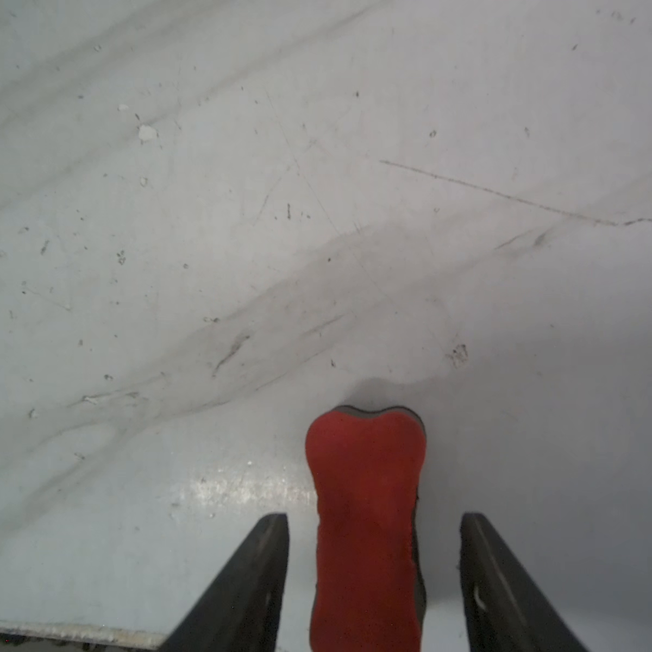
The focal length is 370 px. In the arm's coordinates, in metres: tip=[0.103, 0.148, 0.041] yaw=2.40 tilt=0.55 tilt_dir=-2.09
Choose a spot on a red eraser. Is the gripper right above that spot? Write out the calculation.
Red eraser: pixel (364, 508)
Where the gripper would land: (380, 516)
Offset right in the image: about -0.004 m
Offset up in the image: about 0.002 m
Image right, in the arm's axes = (cos(yaw), sin(yaw)) = (cos(2.40), sin(2.40)) = (-0.737, 0.675)
Image up, in the arm's axes = (-sin(yaw), cos(yaw)) = (-0.675, -0.737)
Move = offset right * image right + offset up * image up = -0.004 * (-0.737, 0.675) + 0.002 * (-0.675, -0.737) = (0.002, -0.004) m
Goal = tip + move = (0.103, 0.148) + (0.002, -0.004) = (0.105, 0.144) m
Distance to move = sqrt(0.002^2 + (-0.004)^2) = 0.004 m
Lined up (within 0.02 m)? 0.004 < 0.02, so yes
